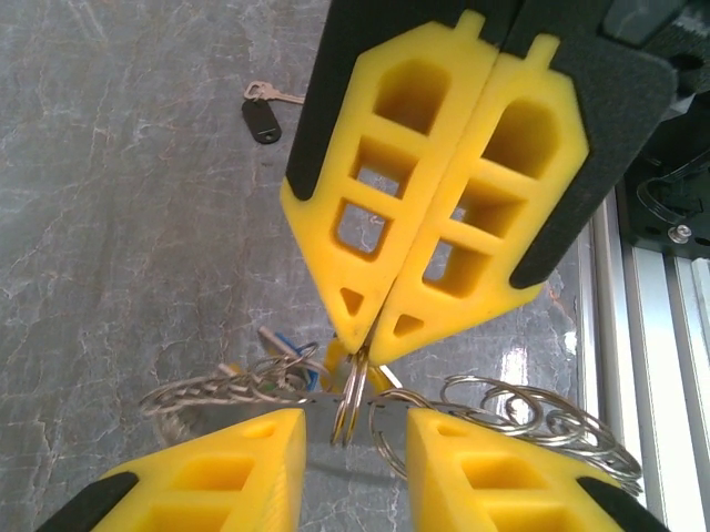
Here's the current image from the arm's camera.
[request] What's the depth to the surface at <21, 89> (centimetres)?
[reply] approximately 34.2 centimetres
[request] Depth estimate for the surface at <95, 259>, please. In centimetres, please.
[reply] approximately 27.3 centimetres
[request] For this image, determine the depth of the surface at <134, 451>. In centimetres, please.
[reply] approximately 22.1 centimetres
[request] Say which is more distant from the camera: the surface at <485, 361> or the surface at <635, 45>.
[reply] the surface at <485, 361>
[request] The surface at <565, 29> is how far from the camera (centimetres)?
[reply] approximately 6.2 centimetres
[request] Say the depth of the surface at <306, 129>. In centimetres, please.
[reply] approximately 7.4 centimetres
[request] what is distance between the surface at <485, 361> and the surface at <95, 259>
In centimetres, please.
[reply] approximately 24.8 centimetres
